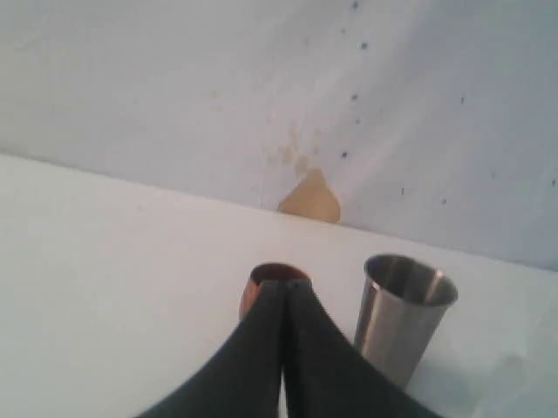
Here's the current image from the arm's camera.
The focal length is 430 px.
1. Quick sanity check: pixel (285,49) more than 1 metre out from the camera? Reply YES or NO.
NO.
2. How far away from the viewer does pixel (151,125) sit? Report lengths in m. Number only.
0.750
3. Quick one: depth of pixel (253,251)? Report lengths in m. Number only.
0.645
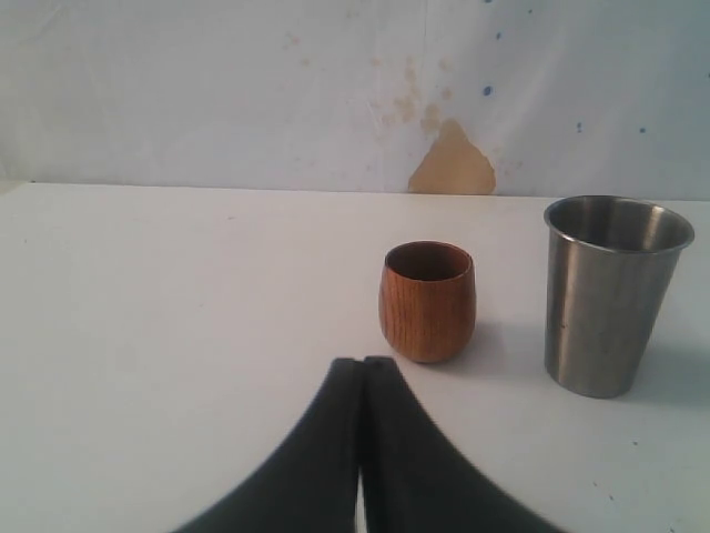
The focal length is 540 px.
4. Quick sanity check: pixel (98,463) more than 0.5 metres out from the camera? Reply YES or NO.
NO.
5. How far away from the viewer does pixel (549,142) sit? Report lengths in m. Number only.
0.652
6. Quick one: depth of pixel (656,485)? Report lengths in m. Number only.
0.325
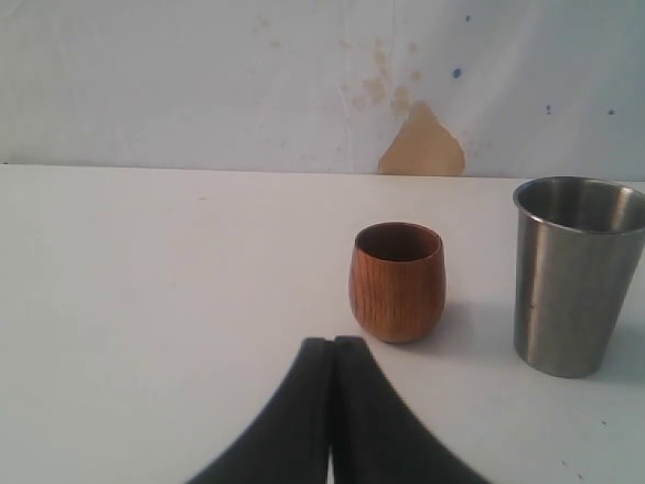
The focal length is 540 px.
7. Quick sanity check: pixel (239,83) more than 0.3 metres out from the camera? Reply YES or NO.
YES.
8. How far away from the viewer does pixel (452,365) sit? Report lengths in m. Number only.
0.405
9. Quick one: depth of pixel (474,230)? Report lengths in m. Number only.
0.582
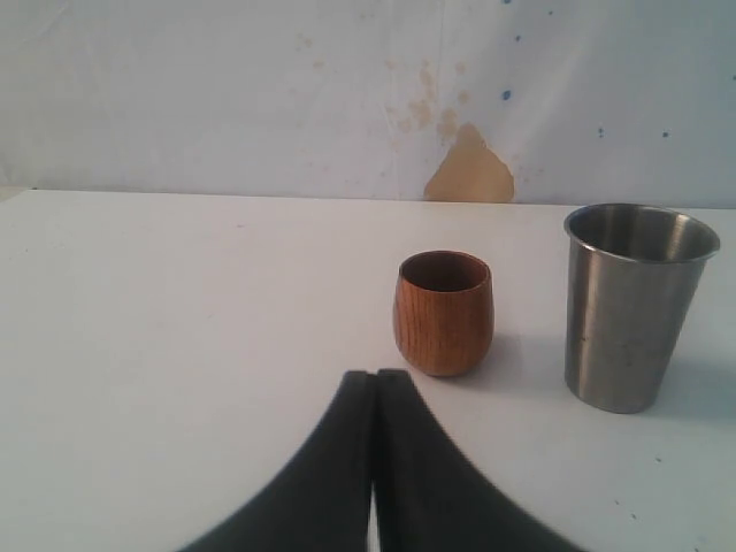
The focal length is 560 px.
10. Quick sanity check: pixel (380,200) more than 1 metre out from the camera? Reply YES or NO.
NO.
11. How far away from the viewer does pixel (553,40) sit? Report lengths in m. Number only.
0.627
12. Quick one: depth of pixel (385,291)? Report lengths in m. Number only.
0.535
